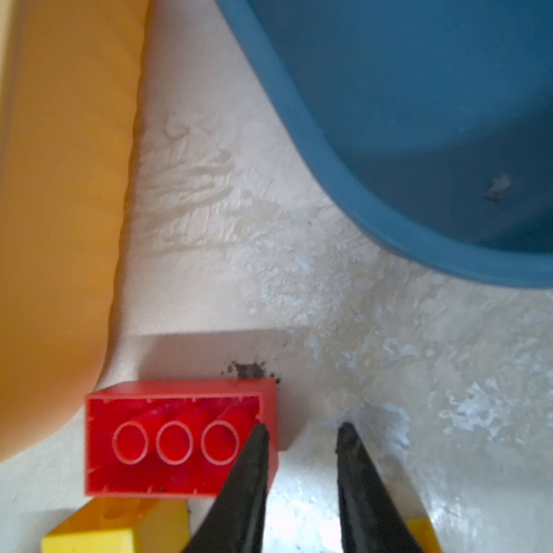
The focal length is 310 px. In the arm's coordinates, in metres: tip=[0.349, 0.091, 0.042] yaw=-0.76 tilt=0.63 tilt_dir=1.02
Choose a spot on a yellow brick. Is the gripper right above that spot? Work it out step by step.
Yellow brick: at (116, 525)
Where the gripper would land: (310, 422)
Error right in the image ≈ -0.059 m
Error up in the image ≈ -0.024 m
Image right, in the arm's axes = (cos(yaw), sin(yaw)) = (cos(-0.76), sin(-0.76)) = (0.725, -0.689)
Image up, in the arm's axes = (-sin(yaw), cos(yaw)) = (0.689, 0.725)
Move = error right * image right + error up * image up = -0.059 * (0.725, -0.689) + (-0.024) * (0.689, 0.725) = (-0.059, 0.023) m
Target = tip + move = (0.349, 0.091) + (-0.059, 0.023) = (0.290, 0.114) m
Distance to move = sqrt((-0.059)^2 + 0.023^2) = 0.063 m
Lined up (within 0.02 m)? 0.063 >= 0.02, so no
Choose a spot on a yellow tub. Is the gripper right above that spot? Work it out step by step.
Yellow tub: at (2, 83)
Where the gripper would land: (310, 422)
Error right in the image ≈ -0.066 m
Error up in the image ≈ 0.089 m
Image right, in the arm's axes = (cos(yaw), sin(yaw)) = (cos(-0.76), sin(-0.76)) = (0.725, -0.689)
Image up, in the arm's axes = (-sin(yaw), cos(yaw)) = (0.689, 0.725)
Move = error right * image right + error up * image up = -0.066 * (0.725, -0.689) + 0.089 * (0.689, 0.725) = (0.013, 0.110) m
Target = tip + move = (0.349, 0.091) + (0.013, 0.110) = (0.362, 0.201) m
Distance to move = sqrt(0.013^2 + 0.110^2) = 0.111 m
Lined up (within 0.02 m)? 0.111 >= 0.02, so no
